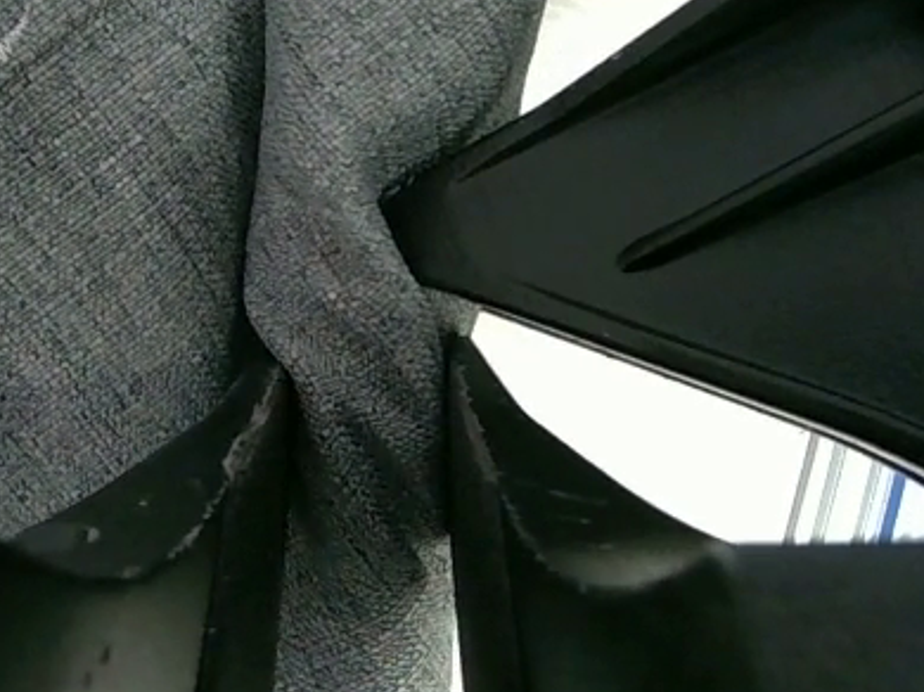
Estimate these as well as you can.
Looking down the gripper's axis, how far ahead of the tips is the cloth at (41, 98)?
9 millimeters
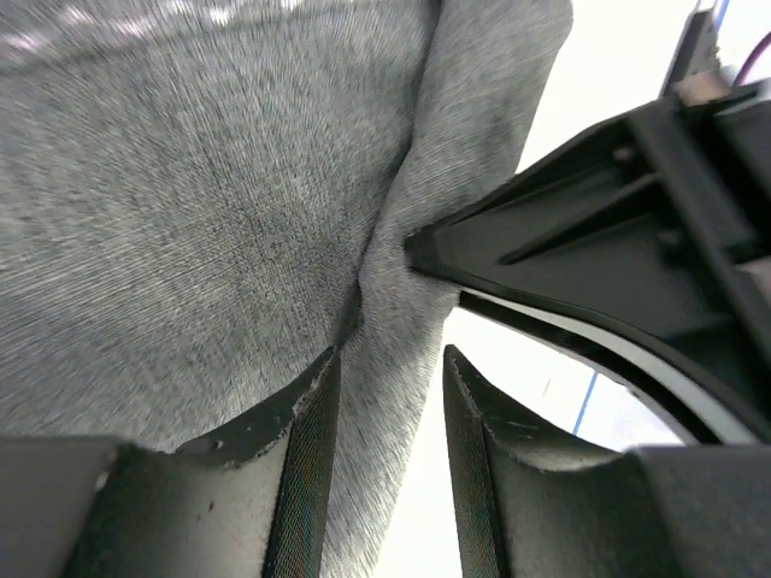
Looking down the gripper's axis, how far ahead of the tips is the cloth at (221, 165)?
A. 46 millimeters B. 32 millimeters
B. 32 millimeters
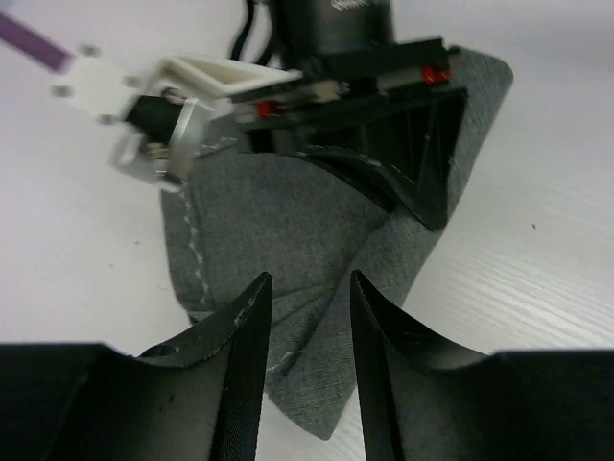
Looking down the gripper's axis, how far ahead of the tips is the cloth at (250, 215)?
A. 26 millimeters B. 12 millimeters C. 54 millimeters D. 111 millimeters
D. 111 millimeters
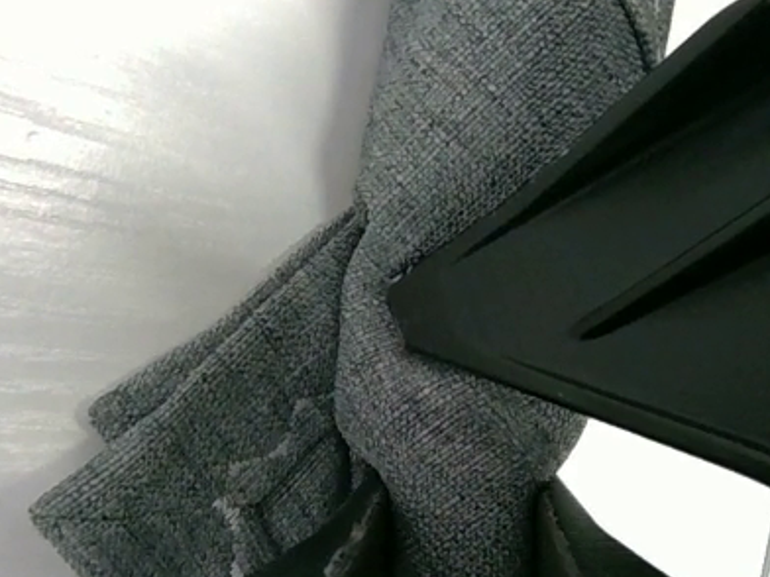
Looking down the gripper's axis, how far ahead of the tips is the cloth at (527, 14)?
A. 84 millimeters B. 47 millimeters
B. 47 millimeters
